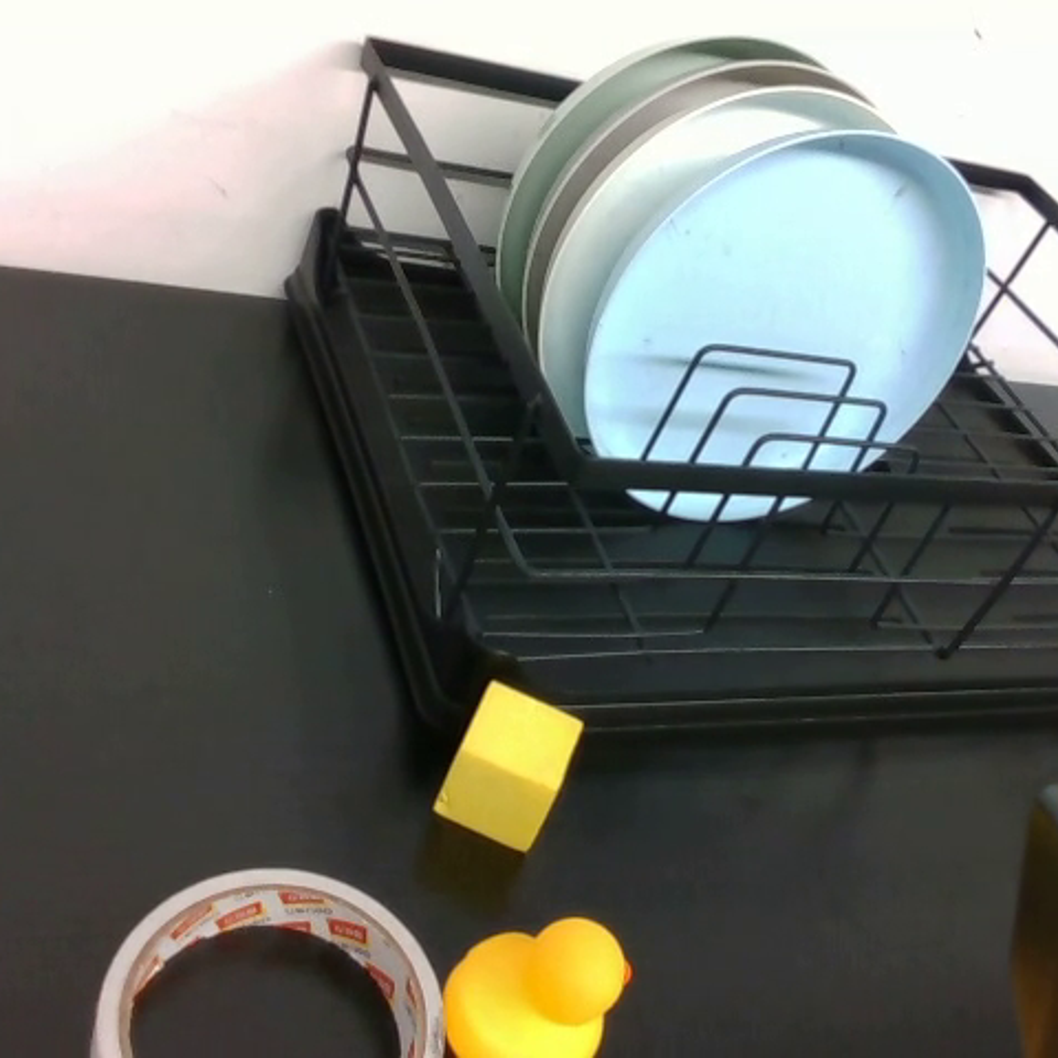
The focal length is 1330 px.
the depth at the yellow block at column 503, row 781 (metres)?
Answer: 0.447 metres
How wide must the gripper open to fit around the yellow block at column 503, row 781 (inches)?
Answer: 1.4 inches
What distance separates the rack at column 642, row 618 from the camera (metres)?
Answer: 0.555 metres
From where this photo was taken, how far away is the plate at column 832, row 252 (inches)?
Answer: 23.0 inches
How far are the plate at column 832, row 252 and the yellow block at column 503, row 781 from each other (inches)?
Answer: 11.1 inches
